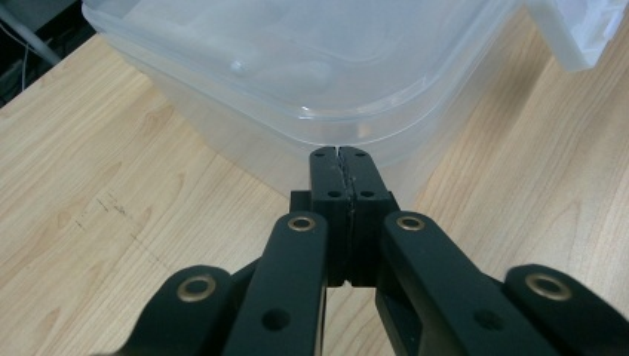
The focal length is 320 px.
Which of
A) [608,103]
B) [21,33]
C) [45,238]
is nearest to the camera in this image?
[608,103]

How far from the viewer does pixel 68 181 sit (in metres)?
0.261

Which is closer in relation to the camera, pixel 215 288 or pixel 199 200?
pixel 215 288

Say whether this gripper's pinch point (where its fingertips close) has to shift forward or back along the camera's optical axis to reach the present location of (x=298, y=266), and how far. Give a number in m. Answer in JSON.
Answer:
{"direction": "back", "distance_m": 0.047}

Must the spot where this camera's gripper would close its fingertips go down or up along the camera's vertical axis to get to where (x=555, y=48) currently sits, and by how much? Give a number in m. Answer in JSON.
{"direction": "up", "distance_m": 0.065}

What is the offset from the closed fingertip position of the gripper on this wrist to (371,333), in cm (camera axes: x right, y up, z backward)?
(2.0, -7.9, -5.7)

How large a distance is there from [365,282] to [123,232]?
7.94 inches

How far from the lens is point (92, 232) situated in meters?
0.232

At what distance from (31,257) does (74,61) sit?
22.3 centimetres

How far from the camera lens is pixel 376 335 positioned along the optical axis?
0.167m

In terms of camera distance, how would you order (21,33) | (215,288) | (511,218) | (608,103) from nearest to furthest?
1. (215,288)
2. (511,218)
3. (608,103)
4. (21,33)

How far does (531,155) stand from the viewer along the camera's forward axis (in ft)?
0.652

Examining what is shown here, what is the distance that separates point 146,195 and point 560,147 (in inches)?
11.13

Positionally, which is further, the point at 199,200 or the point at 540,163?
the point at 199,200

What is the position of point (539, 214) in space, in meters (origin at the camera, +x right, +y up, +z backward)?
(0.127, -0.020, -0.181)

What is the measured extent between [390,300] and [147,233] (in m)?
0.196

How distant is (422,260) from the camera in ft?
0.214

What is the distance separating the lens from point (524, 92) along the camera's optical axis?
0.727 ft

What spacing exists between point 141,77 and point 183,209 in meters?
0.164

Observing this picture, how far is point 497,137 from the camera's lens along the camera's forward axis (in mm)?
209

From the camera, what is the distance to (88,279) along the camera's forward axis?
0.701 ft

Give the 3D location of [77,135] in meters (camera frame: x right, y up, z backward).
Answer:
(-0.213, 0.038, -0.287)

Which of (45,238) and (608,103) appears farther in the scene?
(45,238)

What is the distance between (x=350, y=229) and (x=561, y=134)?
189mm

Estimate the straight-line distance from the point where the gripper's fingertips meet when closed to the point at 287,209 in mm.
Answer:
106

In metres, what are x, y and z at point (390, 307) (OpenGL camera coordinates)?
(0.019, -0.031, -0.078)

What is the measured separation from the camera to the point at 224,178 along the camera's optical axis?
233 mm
